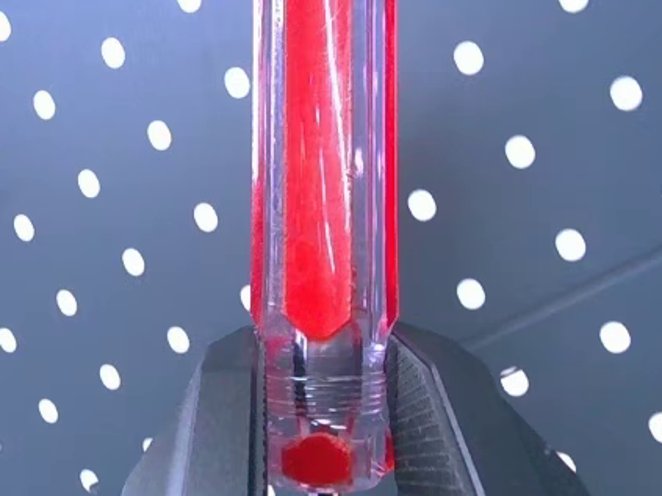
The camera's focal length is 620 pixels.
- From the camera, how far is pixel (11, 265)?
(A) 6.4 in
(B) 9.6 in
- (A)
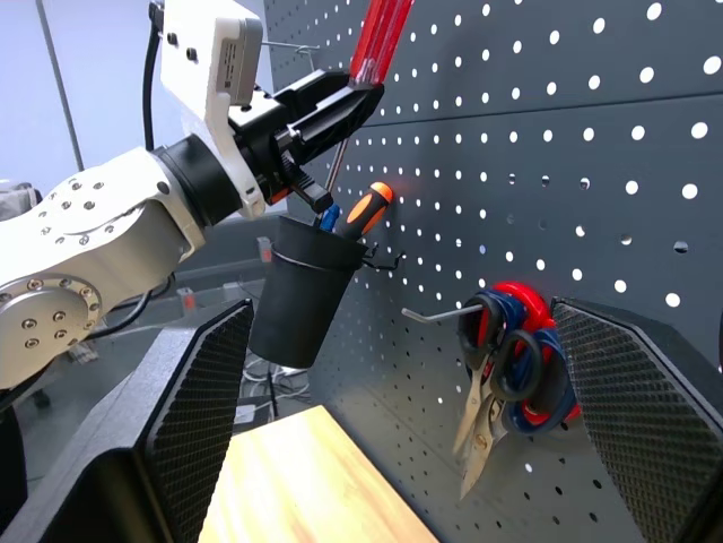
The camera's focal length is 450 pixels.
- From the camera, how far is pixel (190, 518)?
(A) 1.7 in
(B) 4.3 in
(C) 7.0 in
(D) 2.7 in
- (D)
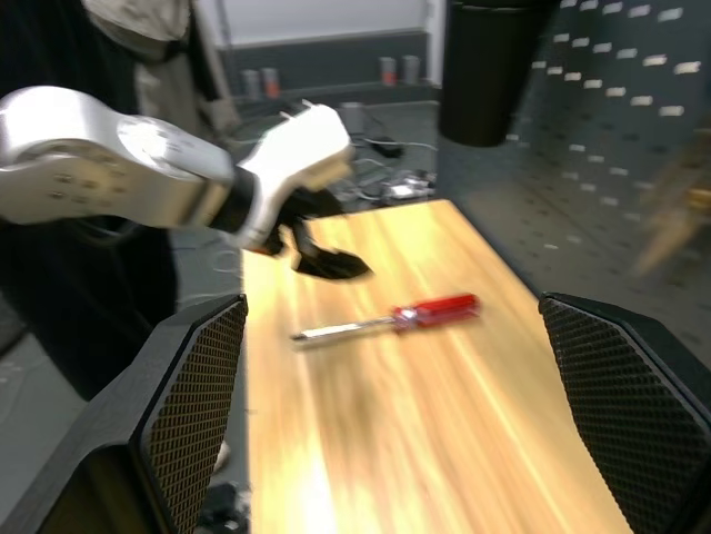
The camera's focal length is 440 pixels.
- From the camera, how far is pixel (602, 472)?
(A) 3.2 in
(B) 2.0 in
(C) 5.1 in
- (A)
